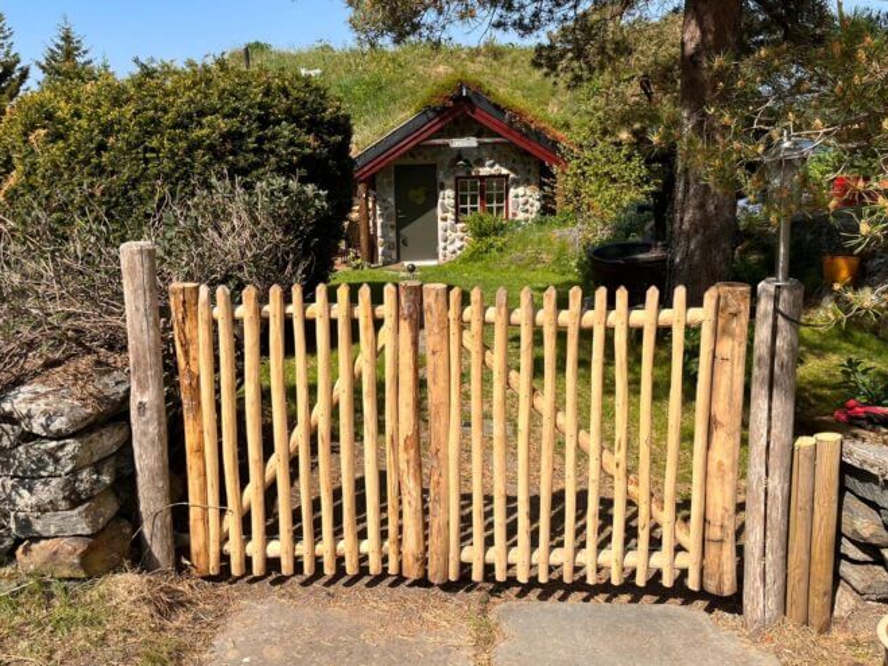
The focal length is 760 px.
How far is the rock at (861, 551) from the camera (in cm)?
331.8
